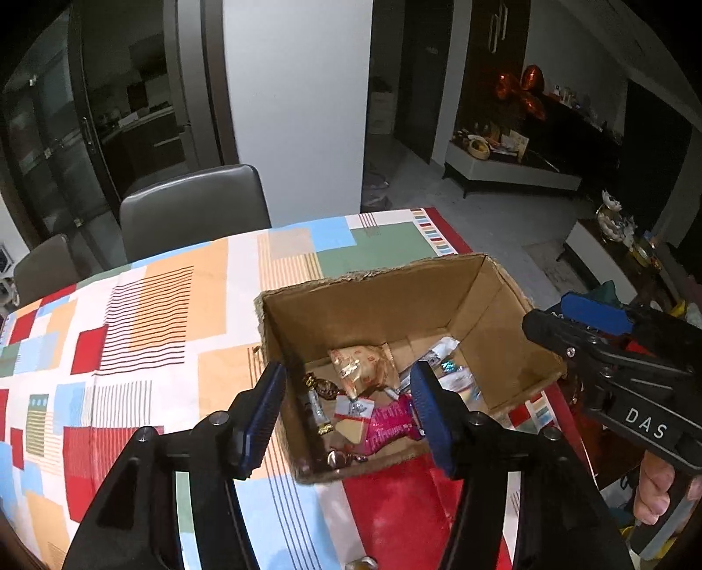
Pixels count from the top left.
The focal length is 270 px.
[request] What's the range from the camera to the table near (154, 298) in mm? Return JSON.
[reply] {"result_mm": 393}
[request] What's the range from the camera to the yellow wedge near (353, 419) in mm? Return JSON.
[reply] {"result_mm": 274}
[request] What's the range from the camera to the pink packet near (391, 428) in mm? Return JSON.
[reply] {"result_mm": 264}
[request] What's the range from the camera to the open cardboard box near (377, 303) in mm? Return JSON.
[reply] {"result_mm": 265}
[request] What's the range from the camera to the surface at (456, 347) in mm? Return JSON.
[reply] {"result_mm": 311}
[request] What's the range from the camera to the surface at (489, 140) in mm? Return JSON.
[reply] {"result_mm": 1806}
